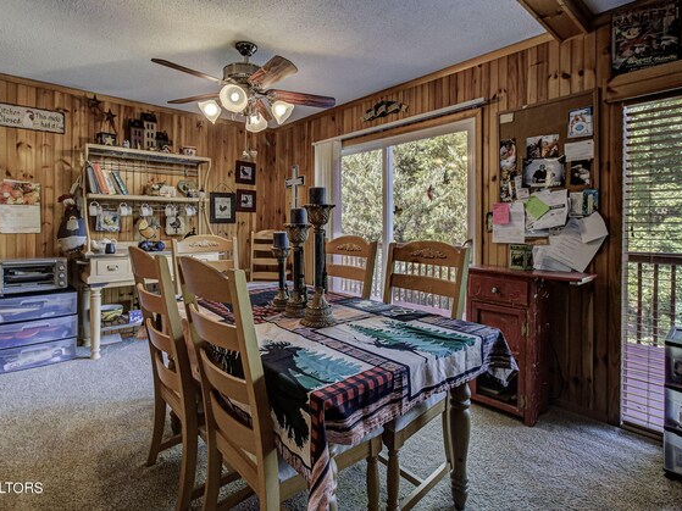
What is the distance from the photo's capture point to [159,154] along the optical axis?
12.4 feet

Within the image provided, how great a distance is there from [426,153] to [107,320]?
325 cm

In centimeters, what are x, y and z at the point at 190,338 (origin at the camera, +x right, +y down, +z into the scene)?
(-52, 29, 133)

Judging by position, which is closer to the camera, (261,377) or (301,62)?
(261,377)

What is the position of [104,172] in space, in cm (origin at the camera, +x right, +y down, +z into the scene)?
(-221, -77, 352)

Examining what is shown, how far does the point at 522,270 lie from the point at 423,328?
133 cm

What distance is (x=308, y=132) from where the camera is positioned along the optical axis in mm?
4351

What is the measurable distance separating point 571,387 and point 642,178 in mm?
1289

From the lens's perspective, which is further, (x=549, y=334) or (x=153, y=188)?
(x=153, y=188)

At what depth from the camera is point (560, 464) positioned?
6.30 ft

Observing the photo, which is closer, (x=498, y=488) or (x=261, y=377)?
(x=261, y=377)

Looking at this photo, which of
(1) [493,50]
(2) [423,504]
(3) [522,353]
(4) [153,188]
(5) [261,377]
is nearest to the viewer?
(5) [261,377]

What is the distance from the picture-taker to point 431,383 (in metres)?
1.18

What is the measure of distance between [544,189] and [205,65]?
258cm

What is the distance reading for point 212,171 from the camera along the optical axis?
14.5ft

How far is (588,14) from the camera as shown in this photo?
2.26 meters

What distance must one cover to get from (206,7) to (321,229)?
5.27ft

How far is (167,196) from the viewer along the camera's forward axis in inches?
154

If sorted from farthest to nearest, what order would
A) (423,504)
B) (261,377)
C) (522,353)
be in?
(522,353) > (423,504) > (261,377)

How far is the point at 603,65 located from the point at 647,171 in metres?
0.67

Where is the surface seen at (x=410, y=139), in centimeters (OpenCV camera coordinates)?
(59, -100, 337)

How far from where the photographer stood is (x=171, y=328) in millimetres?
1331

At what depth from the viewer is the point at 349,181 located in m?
4.00
